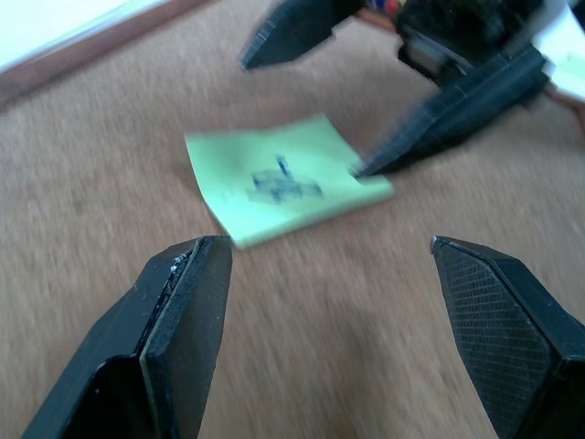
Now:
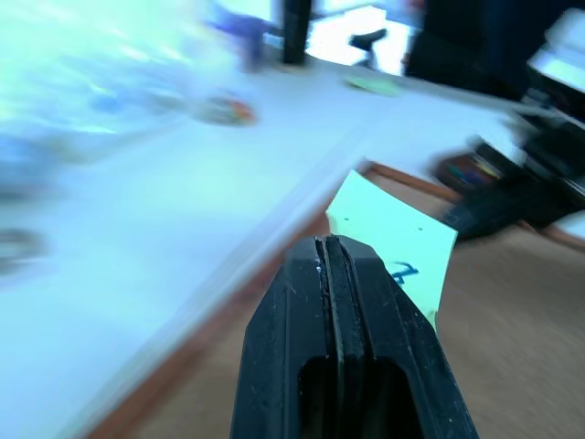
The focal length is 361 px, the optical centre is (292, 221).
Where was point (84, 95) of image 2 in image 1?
out of view
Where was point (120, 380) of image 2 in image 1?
out of view
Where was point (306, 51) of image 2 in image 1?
out of view
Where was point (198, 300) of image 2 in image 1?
out of view
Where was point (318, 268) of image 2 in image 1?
on the gripper
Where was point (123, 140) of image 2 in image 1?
out of view
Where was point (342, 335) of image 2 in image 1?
on the gripper
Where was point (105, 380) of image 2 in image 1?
out of view
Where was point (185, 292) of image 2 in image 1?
out of view
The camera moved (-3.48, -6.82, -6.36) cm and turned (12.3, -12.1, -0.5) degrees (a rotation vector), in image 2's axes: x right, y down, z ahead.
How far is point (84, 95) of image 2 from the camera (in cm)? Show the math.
Match in image 1: out of view, so can't triangulate
Depth by eye ≈ 35.5 cm
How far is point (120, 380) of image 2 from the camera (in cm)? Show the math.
Match in image 1: out of view, so can't triangulate
Depth by eye ≈ 20.1 cm
